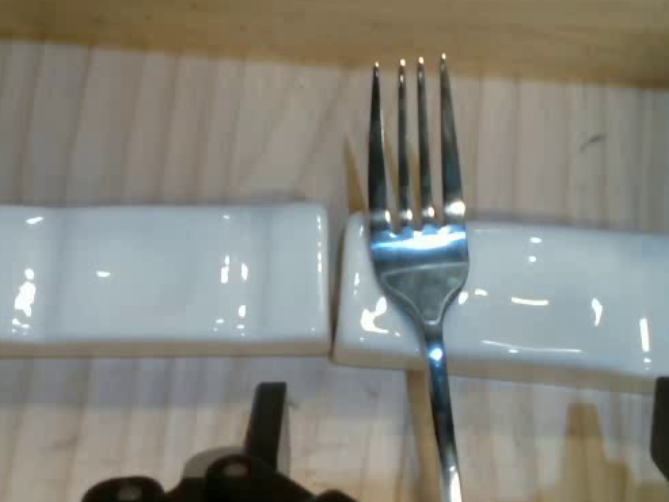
What's the depth of pixel 235,54 in this frame (cm)? Tell me briefly. Its depth is about 26.6 centimeters.
Length of the straight line joining pixel 145,452 and the silver fork at 424,255 (cm)? Tell me briefly. They're about 9.9 centimeters apart.
Please report the distance between the lens and the silver fork at 424,255. (in cm) Tell me briefly. About 22.4 centimeters from the camera.
Roughly how far is pixel 80,380 from pixel 453,83 in the actual scene (cm)? Tell me briefly. It's about 14.7 centimeters.
